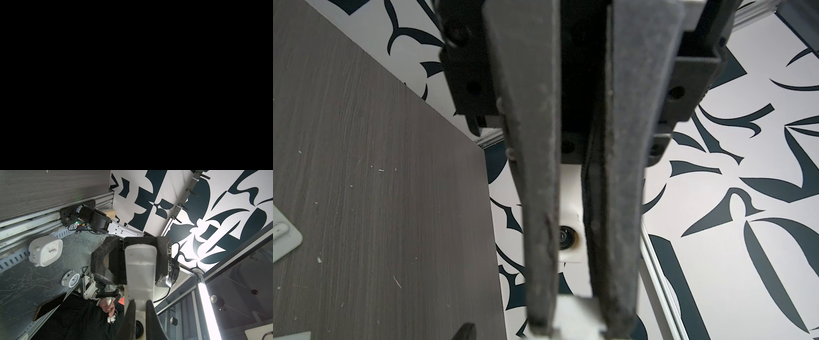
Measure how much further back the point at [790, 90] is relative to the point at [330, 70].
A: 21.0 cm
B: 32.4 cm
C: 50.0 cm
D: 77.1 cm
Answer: A
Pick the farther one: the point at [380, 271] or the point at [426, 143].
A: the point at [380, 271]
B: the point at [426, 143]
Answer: B
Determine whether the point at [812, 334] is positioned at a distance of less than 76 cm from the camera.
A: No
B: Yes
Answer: B
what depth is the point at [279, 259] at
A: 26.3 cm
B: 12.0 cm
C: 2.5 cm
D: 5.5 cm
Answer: A
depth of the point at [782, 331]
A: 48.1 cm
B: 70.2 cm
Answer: A
